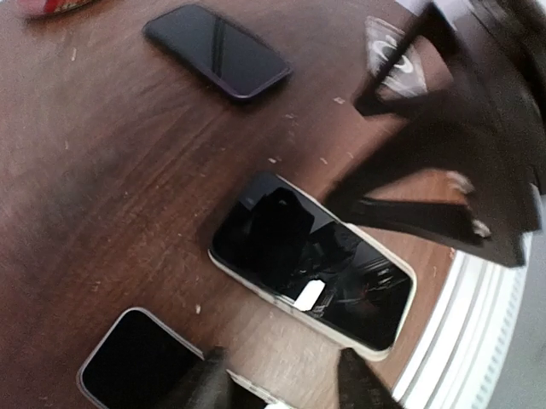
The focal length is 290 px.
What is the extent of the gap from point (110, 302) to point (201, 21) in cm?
26.9

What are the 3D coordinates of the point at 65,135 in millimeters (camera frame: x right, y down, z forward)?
(-173, -63, 180)

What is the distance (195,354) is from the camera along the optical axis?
154mm

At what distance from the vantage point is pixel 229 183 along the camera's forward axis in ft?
0.670

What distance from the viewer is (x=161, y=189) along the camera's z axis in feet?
0.621

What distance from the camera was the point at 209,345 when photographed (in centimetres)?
16.5

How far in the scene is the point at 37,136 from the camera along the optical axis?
0.173 m

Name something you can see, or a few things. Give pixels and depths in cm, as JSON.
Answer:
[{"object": "grey-rimmed phone", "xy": [141, 365], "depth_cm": 14.3}]

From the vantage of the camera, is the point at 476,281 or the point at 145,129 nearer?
the point at 145,129

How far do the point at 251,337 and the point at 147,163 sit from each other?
0.142 meters

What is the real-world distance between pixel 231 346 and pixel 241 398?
0.034 meters

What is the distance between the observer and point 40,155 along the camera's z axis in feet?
0.556

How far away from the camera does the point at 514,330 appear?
0.758ft

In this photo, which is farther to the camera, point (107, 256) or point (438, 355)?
point (438, 355)

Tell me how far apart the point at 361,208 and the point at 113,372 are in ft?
0.552

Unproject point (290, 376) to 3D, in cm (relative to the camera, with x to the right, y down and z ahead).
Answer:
(0.7, 10.8, 17.0)

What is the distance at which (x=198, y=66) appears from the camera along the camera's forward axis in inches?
8.70

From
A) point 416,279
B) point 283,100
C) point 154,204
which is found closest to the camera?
point 154,204
